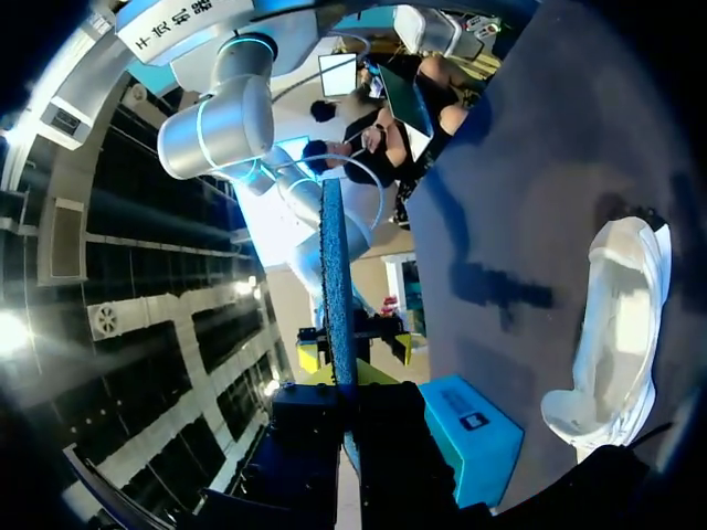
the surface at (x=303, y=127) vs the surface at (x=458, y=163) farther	the surface at (x=303, y=127)
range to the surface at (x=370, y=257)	2.29 m
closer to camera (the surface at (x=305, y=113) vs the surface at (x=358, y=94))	the surface at (x=358, y=94)
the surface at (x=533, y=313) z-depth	0.30 m
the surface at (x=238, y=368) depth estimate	5.17 m
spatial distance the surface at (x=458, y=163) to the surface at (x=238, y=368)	6.33 m
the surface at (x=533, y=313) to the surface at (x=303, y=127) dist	2.52 m
